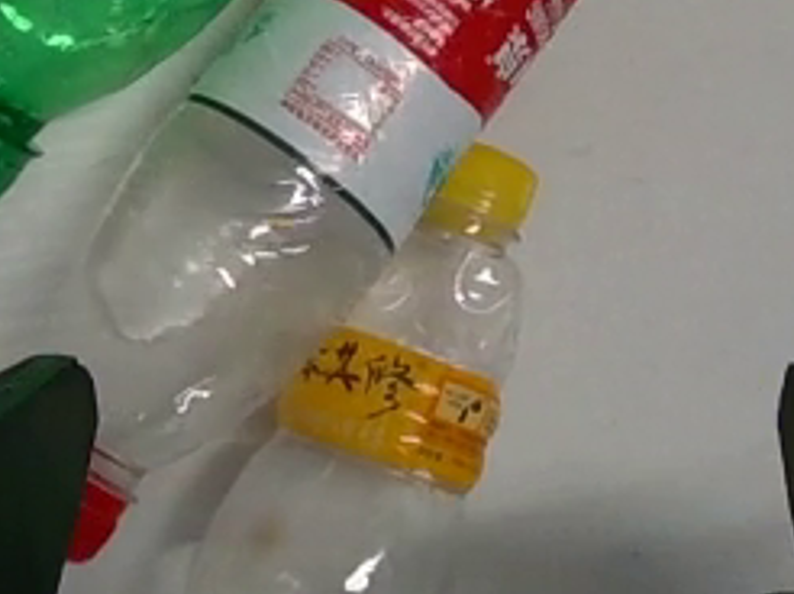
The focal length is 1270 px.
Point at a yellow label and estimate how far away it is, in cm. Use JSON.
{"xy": [376, 398], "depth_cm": 31.9}
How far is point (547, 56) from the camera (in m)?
0.383
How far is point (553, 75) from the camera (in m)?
0.385
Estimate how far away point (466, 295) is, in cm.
34.1
